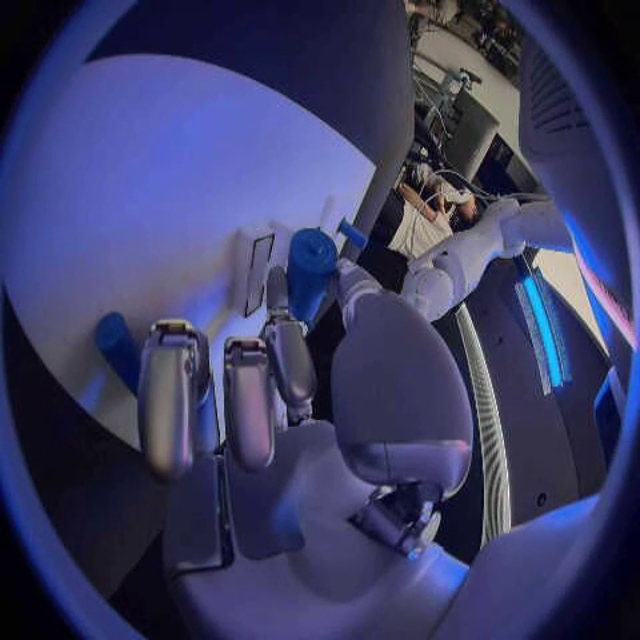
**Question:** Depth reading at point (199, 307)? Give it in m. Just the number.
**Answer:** 0.099

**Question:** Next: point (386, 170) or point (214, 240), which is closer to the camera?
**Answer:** point (214, 240)

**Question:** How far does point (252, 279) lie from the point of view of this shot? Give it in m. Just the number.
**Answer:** 0.117

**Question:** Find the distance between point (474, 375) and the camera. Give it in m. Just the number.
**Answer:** 1.700

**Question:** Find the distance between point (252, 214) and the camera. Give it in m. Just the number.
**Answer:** 0.102

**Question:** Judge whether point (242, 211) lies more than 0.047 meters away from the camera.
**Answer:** Yes

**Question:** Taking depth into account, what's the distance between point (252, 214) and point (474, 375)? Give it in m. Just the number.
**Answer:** 2.652

